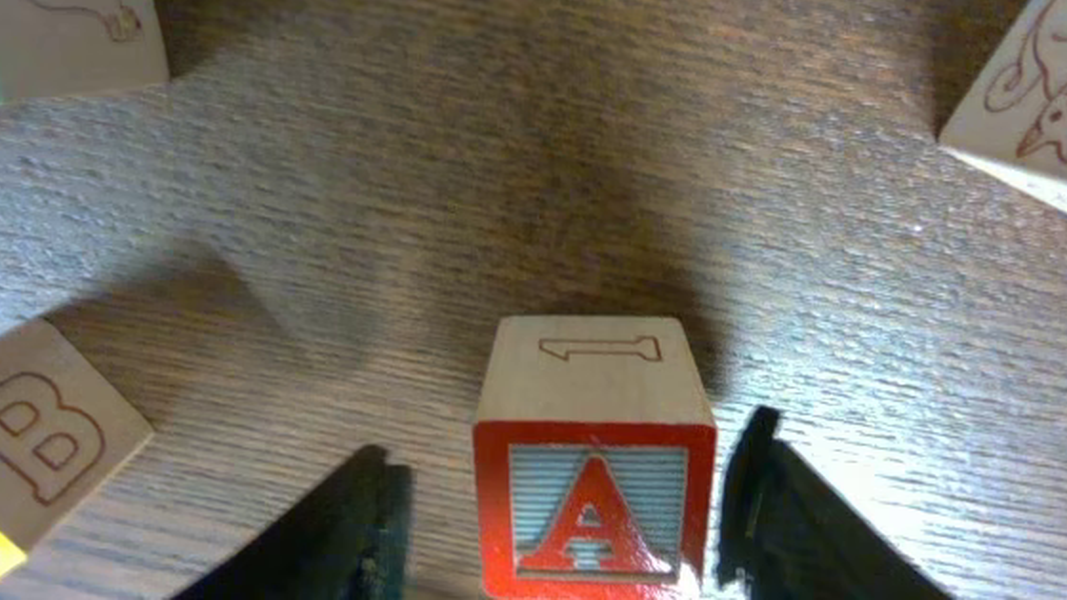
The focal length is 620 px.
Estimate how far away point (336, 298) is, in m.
0.106
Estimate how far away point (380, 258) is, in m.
0.103
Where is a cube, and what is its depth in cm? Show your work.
Location: (597, 431)
Endpoints: (475, 457), (713, 457)
Apparent size = 713 - 475 = 238 px
Actual size: about 2.9 cm
Depth = focal length * actual size / apparent size = 620 * 2.9 / 238 = 7.6 cm
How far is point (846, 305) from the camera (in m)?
0.101
